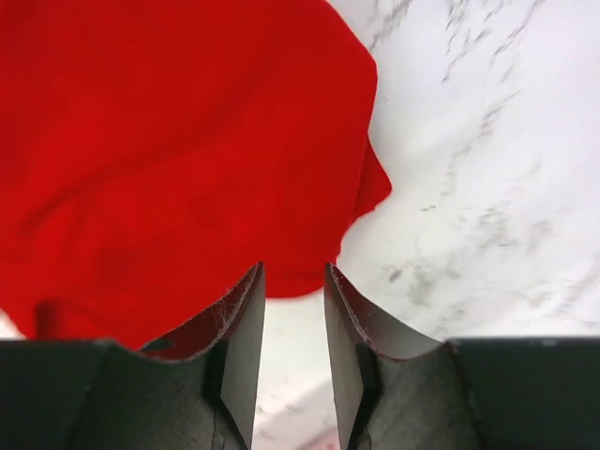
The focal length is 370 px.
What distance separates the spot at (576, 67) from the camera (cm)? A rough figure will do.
25cm

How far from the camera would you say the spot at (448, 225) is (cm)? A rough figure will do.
27cm

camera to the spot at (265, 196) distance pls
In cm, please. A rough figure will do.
23cm

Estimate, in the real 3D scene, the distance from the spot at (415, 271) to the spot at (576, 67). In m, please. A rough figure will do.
0.18m

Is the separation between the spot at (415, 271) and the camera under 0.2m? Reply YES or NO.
NO

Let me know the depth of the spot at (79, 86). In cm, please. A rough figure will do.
18cm

